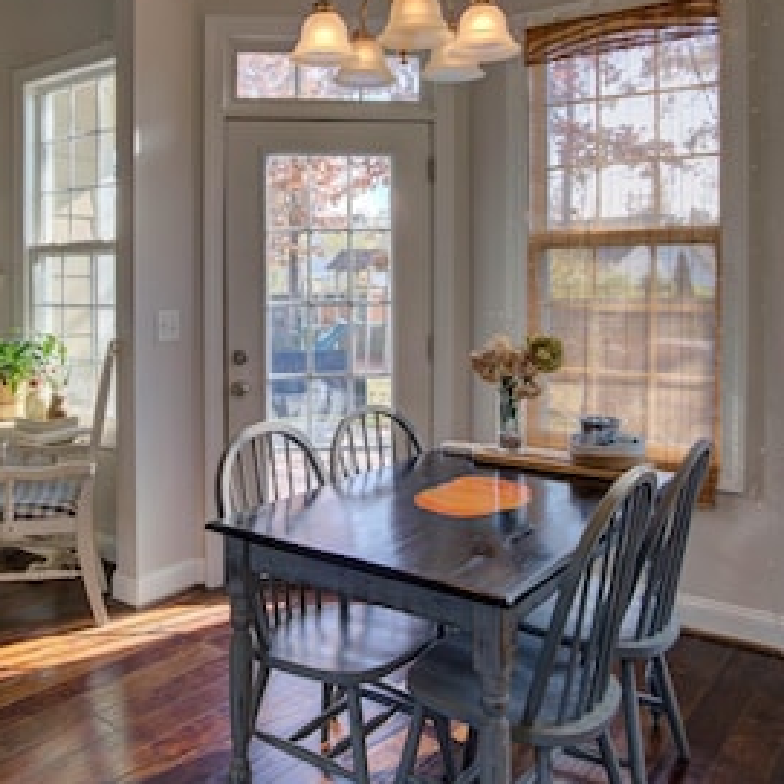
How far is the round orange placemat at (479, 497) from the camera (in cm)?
230.5
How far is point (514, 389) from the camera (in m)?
2.561
